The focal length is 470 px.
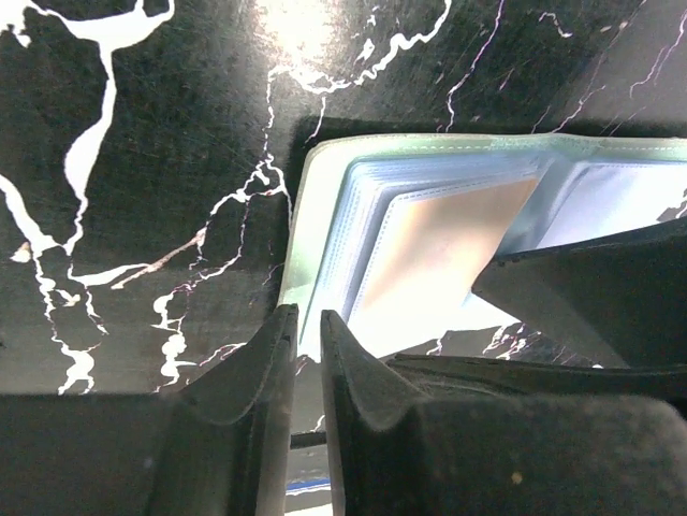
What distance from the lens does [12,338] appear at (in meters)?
0.143

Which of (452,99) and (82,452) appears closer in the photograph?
(82,452)

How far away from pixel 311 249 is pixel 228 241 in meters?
0.027

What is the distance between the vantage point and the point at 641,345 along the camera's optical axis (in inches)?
6.35

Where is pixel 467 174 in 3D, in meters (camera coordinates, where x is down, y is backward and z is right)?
(-0.026, -0.150, 0.039)

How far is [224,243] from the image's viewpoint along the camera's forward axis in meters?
0.143

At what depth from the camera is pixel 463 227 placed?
0.545 ft

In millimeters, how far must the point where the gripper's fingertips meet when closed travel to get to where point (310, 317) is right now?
28

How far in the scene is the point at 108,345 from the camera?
16.0 centimetres

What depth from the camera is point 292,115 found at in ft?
0.388

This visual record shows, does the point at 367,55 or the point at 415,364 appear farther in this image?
the point at 415,364

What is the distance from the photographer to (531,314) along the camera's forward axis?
0.182 m

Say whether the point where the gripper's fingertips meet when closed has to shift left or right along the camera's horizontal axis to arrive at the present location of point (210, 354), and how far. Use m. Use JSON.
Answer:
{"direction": "left", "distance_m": 0.041}

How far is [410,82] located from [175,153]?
63 millimetres

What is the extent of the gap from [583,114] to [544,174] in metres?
0.021

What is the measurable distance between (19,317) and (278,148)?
0.097m

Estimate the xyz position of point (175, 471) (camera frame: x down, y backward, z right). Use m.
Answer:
(0.018, -0.037, -0.014)

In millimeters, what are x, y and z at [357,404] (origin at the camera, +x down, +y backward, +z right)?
(23, -73, 2)

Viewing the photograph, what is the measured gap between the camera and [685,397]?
0.087 metres

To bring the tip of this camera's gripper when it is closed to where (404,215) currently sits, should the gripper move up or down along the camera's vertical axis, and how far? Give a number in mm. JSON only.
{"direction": "up", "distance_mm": 33}

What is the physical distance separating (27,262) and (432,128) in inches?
4.76

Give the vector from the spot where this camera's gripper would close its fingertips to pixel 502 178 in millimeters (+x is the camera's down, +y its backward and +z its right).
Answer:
(-45, -7, 64)

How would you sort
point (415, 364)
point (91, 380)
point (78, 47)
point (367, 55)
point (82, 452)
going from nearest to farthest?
point (82, 452) → point (78, 47) → point (367, 55) → point (415, 364) → point (91, 380)

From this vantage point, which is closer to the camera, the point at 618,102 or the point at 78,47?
the point at 78,47

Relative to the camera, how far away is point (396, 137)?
0.132 m

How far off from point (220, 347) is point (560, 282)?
0.425 feet

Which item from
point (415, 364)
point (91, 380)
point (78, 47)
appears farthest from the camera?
point (91, 380)
